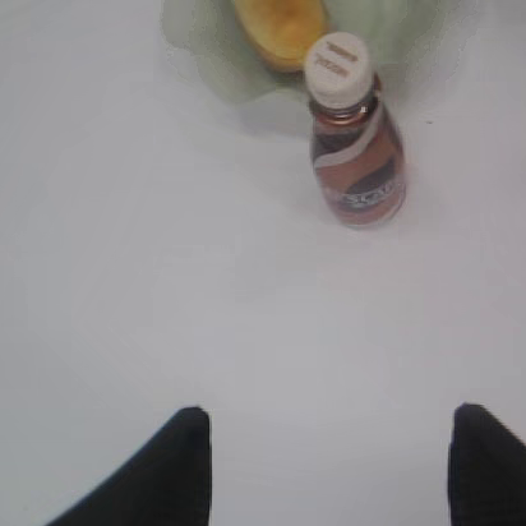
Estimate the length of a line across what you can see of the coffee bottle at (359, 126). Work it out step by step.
Actual size: about 4.6 cm
Opposite edges: (311, 142), (390, 116)
Apparent size = sqrt((390 - 311)^2 + (142 - 116)^2) = 83 px
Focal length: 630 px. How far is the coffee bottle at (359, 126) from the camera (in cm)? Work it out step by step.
Distance = focal length * actual size / apparent size = 630 * 4.6 / 83 = 34.9 cm
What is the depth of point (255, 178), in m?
0.470
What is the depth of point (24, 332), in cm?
47.4
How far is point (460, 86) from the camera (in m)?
0.459
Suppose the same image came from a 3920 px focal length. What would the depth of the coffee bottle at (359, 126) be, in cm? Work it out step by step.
Distance = focal length * actual size / apparent size = 3920 * 4.6 / 83 = 217.3 cm
